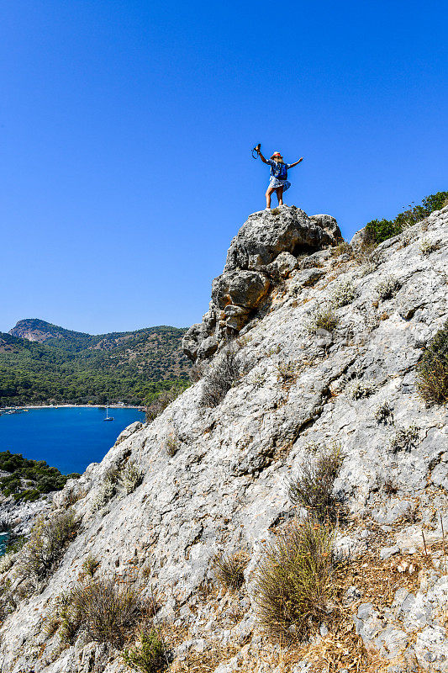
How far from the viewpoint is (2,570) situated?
33.6 ft

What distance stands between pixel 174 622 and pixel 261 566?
6.35 feet

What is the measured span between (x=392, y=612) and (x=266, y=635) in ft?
5.00

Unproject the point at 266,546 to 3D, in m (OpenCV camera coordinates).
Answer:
(0.60, 2.91, 4.38)

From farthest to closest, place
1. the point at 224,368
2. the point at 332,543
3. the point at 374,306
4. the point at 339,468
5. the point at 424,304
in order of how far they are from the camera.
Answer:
the point at 224,368 > the point at 374,306 > the point at 424,304 > the point at 339,468 > the point at 332,543

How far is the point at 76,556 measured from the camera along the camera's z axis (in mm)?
8031

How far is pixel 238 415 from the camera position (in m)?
6.92

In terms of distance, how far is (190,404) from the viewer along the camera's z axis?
891 cm

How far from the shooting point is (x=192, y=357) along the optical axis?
13.3m

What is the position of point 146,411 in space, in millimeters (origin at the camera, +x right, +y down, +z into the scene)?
(-2946, 2866, 12000)

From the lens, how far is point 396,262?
703cm

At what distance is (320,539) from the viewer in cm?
362

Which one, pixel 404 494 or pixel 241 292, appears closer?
pixel 404 494

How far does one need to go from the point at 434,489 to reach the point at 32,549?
33.3 feet

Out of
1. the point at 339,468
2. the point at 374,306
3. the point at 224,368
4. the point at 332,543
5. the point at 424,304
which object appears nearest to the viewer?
the point at 332,543

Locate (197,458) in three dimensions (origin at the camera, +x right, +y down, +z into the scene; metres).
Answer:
(-0.60, 2.71, 7.03)

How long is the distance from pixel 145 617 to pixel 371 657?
12.5 feet

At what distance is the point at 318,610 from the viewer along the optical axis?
321 cm

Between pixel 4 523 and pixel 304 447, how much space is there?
49.3 metres

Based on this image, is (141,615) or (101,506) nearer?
(141,615)

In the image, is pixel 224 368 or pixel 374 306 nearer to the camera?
pixel 374 306

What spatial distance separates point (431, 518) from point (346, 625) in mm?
1402

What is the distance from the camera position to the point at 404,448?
419 cm
